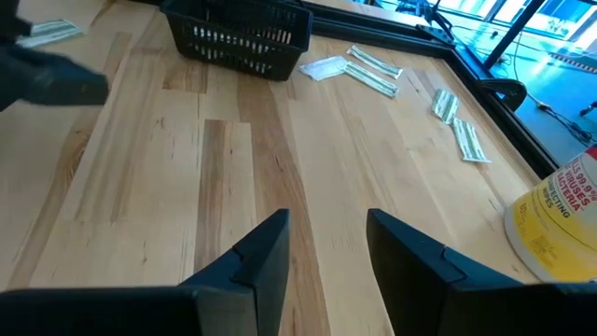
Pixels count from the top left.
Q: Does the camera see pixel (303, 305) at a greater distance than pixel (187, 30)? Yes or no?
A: no
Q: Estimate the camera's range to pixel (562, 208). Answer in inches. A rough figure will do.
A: Along the camera's viewing axis, pixel (562, 208) is 10 inches out.
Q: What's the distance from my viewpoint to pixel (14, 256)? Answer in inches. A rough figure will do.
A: In this image, the depth of pixel (14, 256) is roughly 7 inches.
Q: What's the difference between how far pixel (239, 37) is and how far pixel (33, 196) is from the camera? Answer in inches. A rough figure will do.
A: From the camera, pixel (239, 37) is more distant than pixel (33, 196) by 5 inches.
